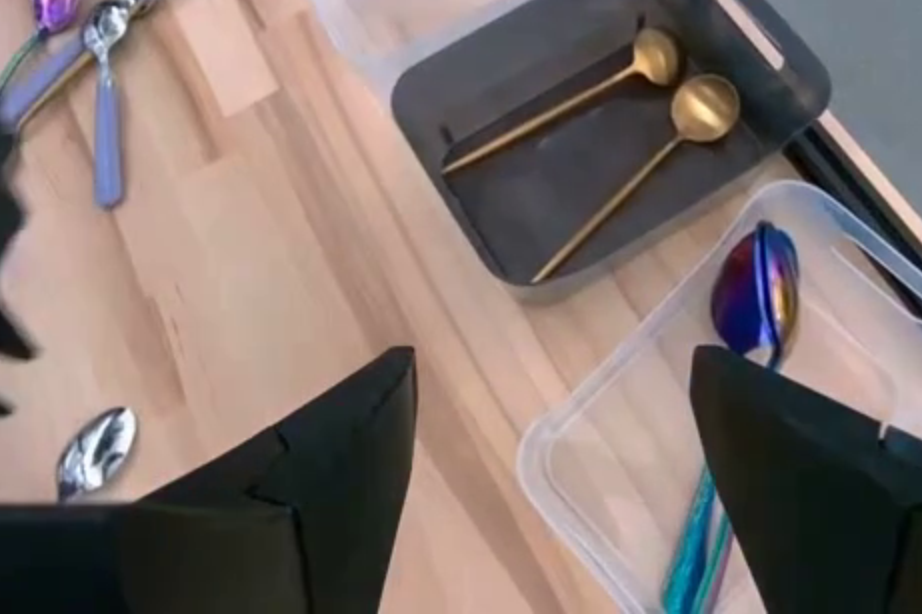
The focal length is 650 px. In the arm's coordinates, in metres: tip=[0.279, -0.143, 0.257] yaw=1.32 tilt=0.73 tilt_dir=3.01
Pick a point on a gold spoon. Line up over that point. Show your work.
Gold spoon: pixel (705, 101)
Spot straight below the gripper: (572, 461)
Gap right in the picture ≈ 0.089 m
Gap up in the picture ≈ 0.211 m
Picture right, in the arm's axes = (cos(yaw), sin(yaw)) = (cos(1.32), sin(1.32)) = (0.248, 0.969)
Picture up, in the arm's axes = (-sin(yaw), cos(yaw)) = (-0.969, 0.248)
Move = gap right × picture right + gap up × picture up = 0.089 × (0.248, 0.969) + 0.211 × (-0.969, 0.248) = (-0.182, 0.139) m
New position = tip + move = (0.279, -0.143) + (-0.182, 0.139) = (0.097, -0.004) m
Length of the move = √((-0.182)² + 0.139²) = 0.229 m
Lined up before the move (within 0.02 m)? 0.229 ≥ 0.02, so no
